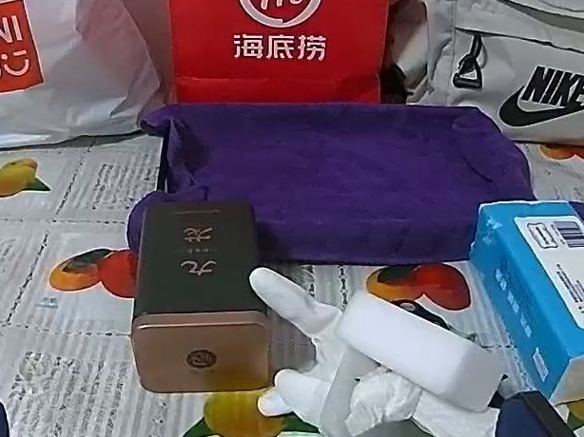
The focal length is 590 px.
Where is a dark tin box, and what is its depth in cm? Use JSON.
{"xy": [203, 295], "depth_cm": 34.3}
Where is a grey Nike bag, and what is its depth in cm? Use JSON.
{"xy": [535, 63], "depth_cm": 58.1}
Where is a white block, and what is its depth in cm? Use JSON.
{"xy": [419, 348], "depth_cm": 27.0}
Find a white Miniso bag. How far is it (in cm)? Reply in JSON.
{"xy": [21, 5], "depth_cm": 47.2}
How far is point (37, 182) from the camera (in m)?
0.542
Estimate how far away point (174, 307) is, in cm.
33.7
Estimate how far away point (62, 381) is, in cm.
36.1
